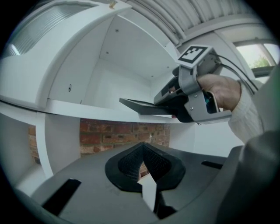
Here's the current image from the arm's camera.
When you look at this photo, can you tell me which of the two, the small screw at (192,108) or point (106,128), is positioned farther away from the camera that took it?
point (106,128)
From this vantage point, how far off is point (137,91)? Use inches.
16.4 in
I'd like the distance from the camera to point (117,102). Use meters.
0.339 m
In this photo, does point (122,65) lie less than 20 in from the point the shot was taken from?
yes
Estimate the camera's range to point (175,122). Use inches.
7.3 in
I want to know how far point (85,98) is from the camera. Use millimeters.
245 mm
